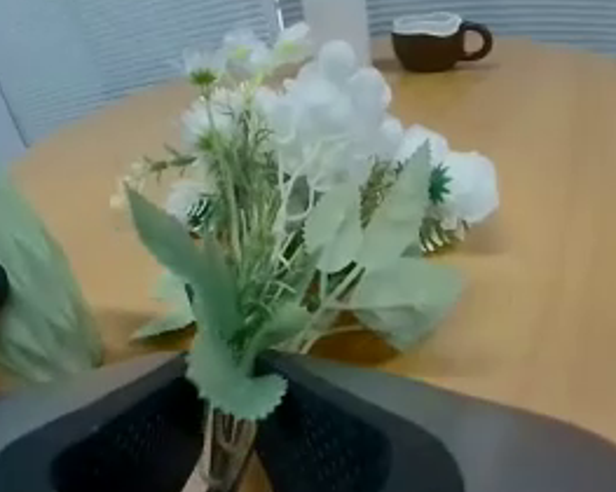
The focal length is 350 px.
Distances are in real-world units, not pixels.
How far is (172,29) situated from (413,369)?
987mm

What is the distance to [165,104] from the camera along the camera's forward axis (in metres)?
0.50

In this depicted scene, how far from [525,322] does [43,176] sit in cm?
47.2

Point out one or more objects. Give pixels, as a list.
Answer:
- flowers [303,176]

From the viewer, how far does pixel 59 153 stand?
1.317ft

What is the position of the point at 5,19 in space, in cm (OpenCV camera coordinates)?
(-96.2, -71.5, 73.3)

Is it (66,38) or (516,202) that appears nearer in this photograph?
(516,202)

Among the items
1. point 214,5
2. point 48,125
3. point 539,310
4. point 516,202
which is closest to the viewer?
point 539,310

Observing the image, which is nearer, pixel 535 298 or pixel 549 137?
pixel 535 298

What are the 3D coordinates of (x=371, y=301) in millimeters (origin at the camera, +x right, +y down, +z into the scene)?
(24, 21, 136)

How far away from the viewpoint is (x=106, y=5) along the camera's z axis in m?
0.74

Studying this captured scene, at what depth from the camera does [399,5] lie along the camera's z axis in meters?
0.74

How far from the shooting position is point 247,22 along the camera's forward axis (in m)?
0.78

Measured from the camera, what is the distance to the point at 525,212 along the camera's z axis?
21.1cm

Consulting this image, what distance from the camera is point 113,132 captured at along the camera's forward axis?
1.416ft

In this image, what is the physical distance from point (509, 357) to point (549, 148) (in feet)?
0.66

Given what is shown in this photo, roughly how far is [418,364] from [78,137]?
0.54m

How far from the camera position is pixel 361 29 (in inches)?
15.96
